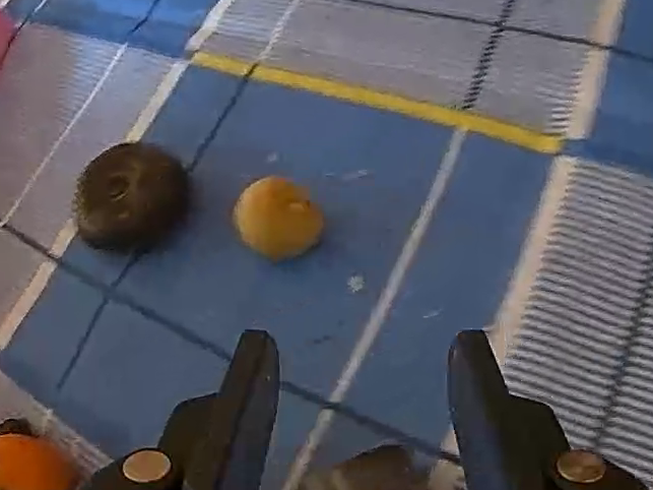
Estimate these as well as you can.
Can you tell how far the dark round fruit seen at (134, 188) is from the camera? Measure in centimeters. approx. 21.7 centimeters
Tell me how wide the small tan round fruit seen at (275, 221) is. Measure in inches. approx. 1.0 inches
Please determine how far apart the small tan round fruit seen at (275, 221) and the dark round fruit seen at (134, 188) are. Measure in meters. approx. 0.058 meters
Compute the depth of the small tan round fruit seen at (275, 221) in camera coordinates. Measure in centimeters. approx. 20.1 centimeters
